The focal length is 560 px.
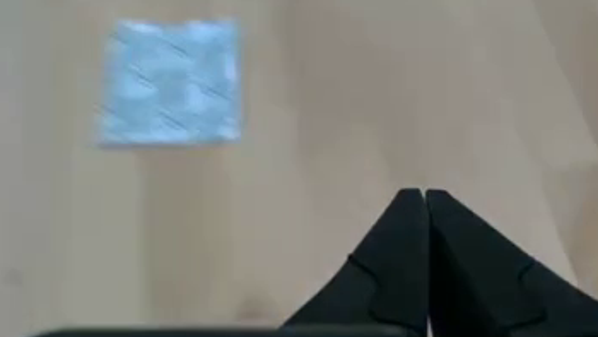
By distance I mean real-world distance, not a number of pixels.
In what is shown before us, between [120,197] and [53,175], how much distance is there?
0.042 metres

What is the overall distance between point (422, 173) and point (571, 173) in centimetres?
9.5

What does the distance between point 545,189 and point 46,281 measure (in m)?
0.285

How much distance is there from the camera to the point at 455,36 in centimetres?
37.8

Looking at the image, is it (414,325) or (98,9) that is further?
(98,9)

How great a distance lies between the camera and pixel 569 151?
0.338 meters

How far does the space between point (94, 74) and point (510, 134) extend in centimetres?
26.9

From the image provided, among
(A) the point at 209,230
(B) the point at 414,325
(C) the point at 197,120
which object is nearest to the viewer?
(B) the point at 414,325

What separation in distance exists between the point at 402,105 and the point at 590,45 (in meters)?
0.152

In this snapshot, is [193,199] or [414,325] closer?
[414,325]

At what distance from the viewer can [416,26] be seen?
38.2 centimetres

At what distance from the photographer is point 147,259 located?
31.8 cm

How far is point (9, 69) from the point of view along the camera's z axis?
1.224 ft

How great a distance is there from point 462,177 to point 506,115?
57 mm

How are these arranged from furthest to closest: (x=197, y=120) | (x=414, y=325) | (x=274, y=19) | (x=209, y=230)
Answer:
(x=274, y=19) → (x=197, y=120) → (x=209, y=230) → (x=414, y=325)

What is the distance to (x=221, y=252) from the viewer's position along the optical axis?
318 millimetres

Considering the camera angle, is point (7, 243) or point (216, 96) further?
point (216, 96)

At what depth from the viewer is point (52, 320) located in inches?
12.07

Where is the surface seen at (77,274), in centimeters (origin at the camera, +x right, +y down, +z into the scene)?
(-11.5, 5.5, 31.6)

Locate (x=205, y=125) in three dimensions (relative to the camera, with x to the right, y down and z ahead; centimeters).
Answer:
(-5.6, -2.7, 35.2)

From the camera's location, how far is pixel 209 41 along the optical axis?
1.241 feet

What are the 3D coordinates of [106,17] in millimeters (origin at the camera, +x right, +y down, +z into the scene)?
(-129, -103, 389)

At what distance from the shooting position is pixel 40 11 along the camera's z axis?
15.49 inches
